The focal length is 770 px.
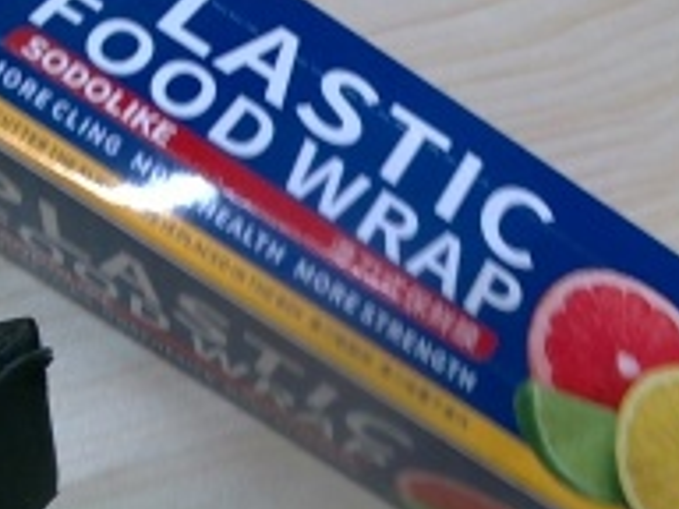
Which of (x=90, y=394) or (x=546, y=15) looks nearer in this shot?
(x=90, y=394)

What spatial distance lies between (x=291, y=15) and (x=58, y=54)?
0.037 metres

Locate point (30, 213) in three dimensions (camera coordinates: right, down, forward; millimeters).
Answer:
(-51, -7, 126)

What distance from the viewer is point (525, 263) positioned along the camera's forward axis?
0.397ft

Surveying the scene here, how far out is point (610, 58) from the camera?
0.706 ft

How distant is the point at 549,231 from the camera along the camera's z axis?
4.90 inches

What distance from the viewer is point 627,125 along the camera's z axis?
20.8 cm

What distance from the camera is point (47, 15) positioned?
0.115 metres

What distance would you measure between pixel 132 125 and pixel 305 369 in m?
0.044

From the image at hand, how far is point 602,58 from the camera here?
0.214 meters

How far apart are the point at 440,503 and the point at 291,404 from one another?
0.032 metres

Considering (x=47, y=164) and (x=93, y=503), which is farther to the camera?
(x=93, y=503)

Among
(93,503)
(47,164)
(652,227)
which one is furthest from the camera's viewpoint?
(652,227)

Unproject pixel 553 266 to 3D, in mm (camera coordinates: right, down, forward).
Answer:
(34, 2, 122)

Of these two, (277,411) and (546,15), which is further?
(546,15)

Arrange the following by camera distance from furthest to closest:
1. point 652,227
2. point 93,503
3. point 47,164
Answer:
point 652,227 > point 93,503 > point 47,164

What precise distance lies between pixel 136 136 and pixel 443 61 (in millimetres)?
109

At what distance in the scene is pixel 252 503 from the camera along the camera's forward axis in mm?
146

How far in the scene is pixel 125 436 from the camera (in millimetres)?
145

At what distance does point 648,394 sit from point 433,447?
0.035 m

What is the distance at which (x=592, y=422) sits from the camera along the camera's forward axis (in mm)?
114

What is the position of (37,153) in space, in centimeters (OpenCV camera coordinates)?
(-4.3, -1.4, 10.9)
